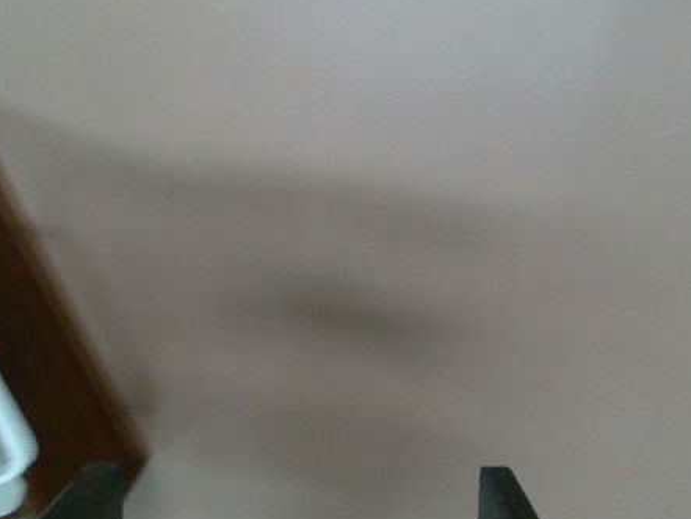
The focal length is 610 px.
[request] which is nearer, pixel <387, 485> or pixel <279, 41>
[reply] Pixel <279, 41>.
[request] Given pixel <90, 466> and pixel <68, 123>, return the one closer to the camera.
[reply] Pixel <90, 466>.
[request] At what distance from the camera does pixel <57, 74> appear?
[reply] 19 inches.
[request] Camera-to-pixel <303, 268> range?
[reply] 20 inches.
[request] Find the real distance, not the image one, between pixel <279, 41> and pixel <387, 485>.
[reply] 16 inches.
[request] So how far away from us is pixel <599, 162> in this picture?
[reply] 18 inches.
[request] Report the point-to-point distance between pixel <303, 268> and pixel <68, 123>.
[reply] 9 inches.
